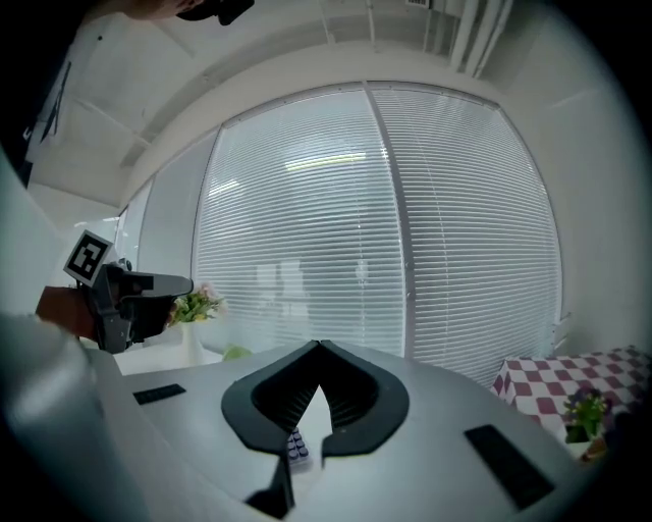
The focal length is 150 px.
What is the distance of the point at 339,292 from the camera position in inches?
21.64

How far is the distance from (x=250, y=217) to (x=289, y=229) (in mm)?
214

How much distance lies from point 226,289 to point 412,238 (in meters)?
0.816

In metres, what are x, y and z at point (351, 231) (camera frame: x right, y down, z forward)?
(0.091, -0.111, 0.551)

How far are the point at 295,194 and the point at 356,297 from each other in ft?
1.552

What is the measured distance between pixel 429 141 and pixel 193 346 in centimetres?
161.0

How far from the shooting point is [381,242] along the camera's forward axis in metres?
0.529

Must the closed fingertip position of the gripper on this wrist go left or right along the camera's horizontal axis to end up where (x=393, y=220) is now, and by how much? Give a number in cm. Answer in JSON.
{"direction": "right", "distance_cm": 24.9}

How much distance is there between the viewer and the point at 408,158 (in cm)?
51.7

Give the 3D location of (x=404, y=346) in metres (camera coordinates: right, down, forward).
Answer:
(0.287, 0.308, 0.490)

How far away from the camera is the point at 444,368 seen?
1.470 feet

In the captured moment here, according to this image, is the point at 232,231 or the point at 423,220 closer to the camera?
the point at 423,220

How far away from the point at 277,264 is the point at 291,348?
0.345 metres

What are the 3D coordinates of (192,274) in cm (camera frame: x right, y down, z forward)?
(-73.6, 6.7, 68.0)

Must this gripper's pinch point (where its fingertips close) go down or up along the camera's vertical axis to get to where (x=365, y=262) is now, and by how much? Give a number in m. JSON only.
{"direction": "up", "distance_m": 0.053}

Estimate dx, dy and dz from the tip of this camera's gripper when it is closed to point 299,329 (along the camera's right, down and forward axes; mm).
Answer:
(-103, 212, 464)

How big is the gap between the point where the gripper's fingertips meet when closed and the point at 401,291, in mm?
486

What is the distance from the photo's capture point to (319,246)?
571 mm

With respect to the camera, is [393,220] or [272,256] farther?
[272,256]

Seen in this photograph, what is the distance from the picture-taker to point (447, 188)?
48.3 cm

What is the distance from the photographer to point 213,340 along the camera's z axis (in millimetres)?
646

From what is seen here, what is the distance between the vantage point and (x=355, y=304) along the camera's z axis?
0.537 m

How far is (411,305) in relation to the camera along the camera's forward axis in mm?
495

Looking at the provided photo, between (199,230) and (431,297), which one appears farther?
(199,230)

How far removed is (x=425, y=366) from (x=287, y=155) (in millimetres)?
1065
